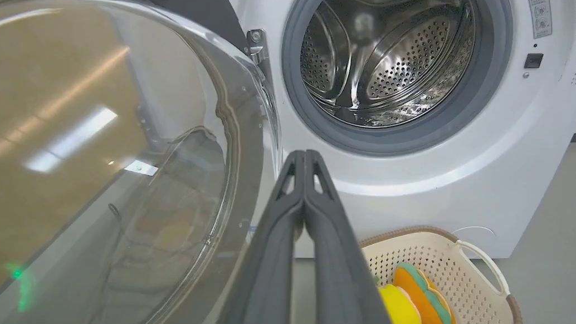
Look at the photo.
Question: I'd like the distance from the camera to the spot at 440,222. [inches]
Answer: 21.3 in

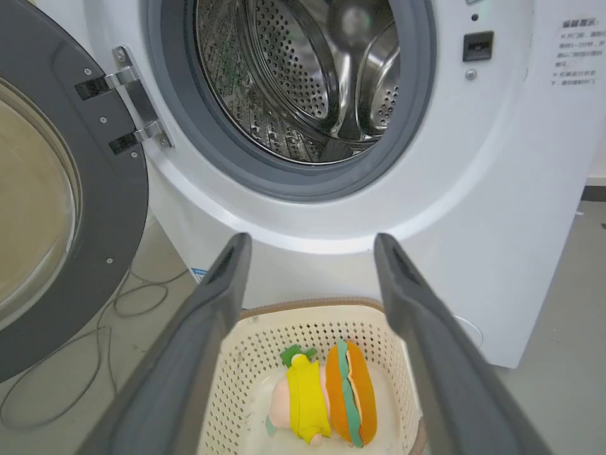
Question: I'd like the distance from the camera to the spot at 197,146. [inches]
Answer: 17.7 in

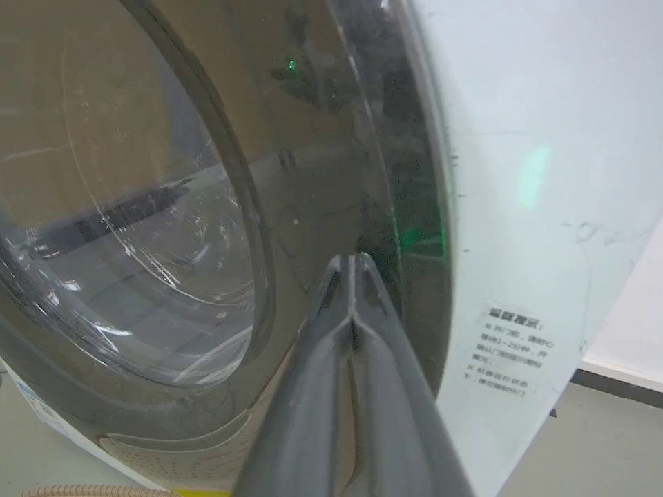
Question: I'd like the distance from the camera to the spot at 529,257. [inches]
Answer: 5.3 in

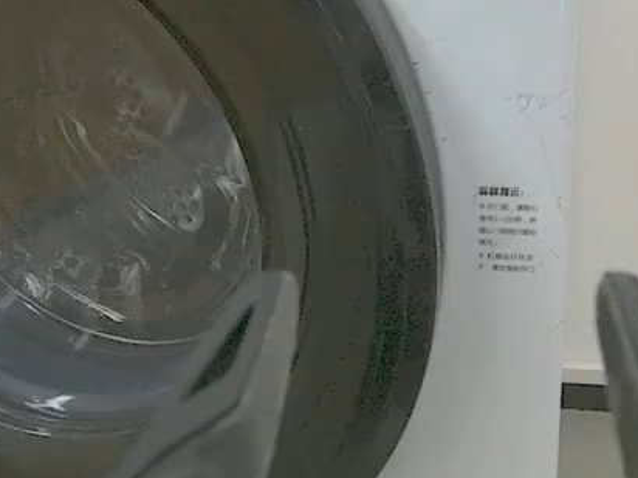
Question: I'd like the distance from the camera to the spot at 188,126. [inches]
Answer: 17.5 in

